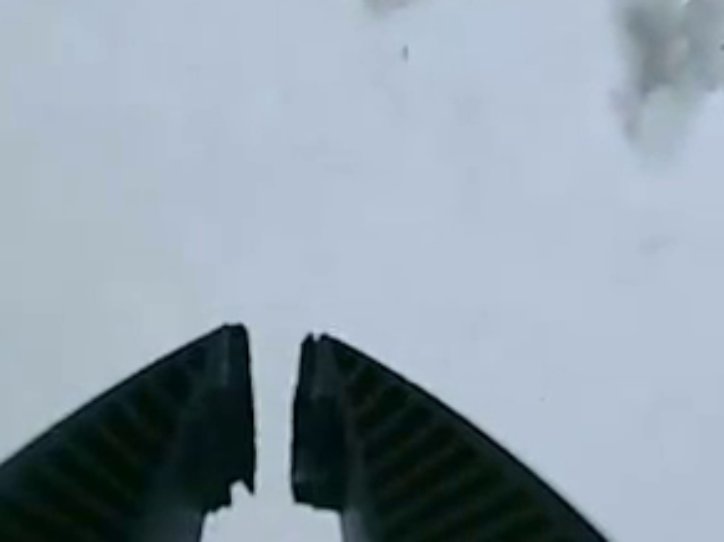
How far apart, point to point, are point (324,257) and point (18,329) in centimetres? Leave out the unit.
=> 6.8
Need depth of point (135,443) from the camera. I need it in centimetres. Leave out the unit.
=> 11.5
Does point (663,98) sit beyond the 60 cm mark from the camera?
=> no
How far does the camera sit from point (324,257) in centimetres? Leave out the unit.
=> 24.8
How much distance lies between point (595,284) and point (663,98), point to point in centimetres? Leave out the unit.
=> 5.7
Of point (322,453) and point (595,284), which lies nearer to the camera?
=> point (322,453)
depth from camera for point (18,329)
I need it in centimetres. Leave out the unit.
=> 21.7
